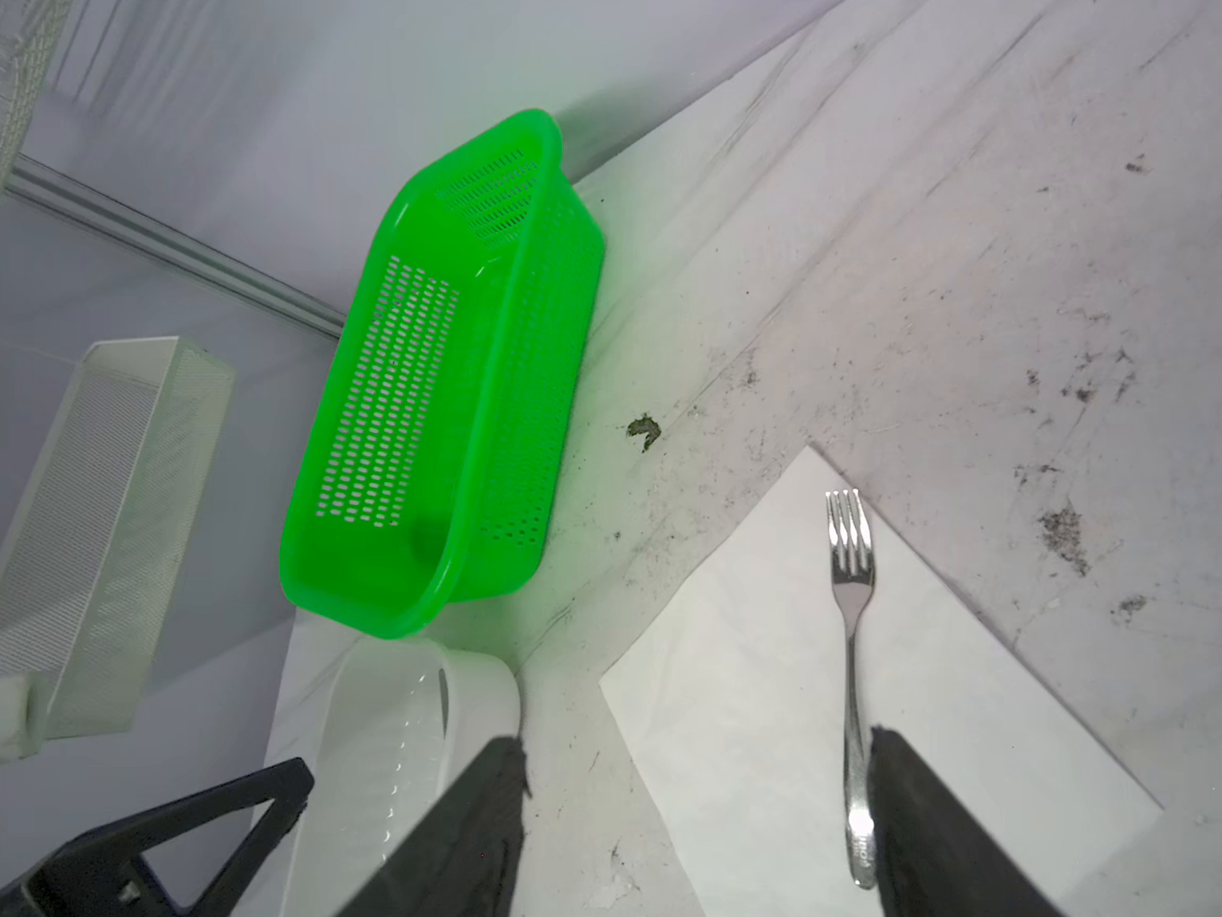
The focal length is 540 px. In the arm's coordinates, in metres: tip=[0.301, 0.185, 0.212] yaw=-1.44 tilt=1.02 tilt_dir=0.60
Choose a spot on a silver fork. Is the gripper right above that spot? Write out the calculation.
Silver fork: pixel (844, 506)
Spot straight below the gripper: (940, 717)
Gap right in the picture ≈ -0.032 m
Gap up in the picture ≈ 0.097 m
Picture right, in the arm's axes = (cos(yaw), sin(yaw)) = (cos(-1.44), sin(-1.44)) = (0.130, -0.991)
Picture up, in the arm's axes = (-sin(yaw), cos(yaw)) = (0.991, 0.130)
Move = gap right × picture right + gap up × picture up = -0.032 × (0.130, -0.991) + 0.097 × (0.991, 0.130) = (0.092, 0.044) m
Target = tip + move = (0.301, 0.185) + (0.092, 0.044) = (0.393, 0.229) m
Length of the move = √(0.092² + 0.044²) = 0.102 m
Lined up (within 0.02 m)? 0.102 ≥ 0.02, so no
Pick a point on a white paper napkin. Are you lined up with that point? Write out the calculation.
White paper napkin: pixel (722, 693)
Spot straight below the gripper: (940, 717)
Gap right in the picture ≈ -0.112 m
Gap up in the picture ≈ 0.010 m
Picture right, in the arm's axes = (cos(yaw), sin(yaw)) = (cos(-1.44), sin(-1.44)) = (0.130, -0.991)
Picture up, in the arm's axes = (-sin(yaw), cos(yaw)) = (0.991, 0.130)
Move = gap right × picture right + gap up × picture up = -0.112 × (0.130, -0.991) + 0.010 × (0.991, 0.130) = (-0.005, 0.112) m
Target = tip + move = (0.301, 0.185) + (-0.005, 0.112) = (0.296, 0.297) m
Length of the move = √((-0.005)² + 0.112²) = 0.112 m
Lined up (within 0.02 m)? 0.112 ≥ 0.02, so no
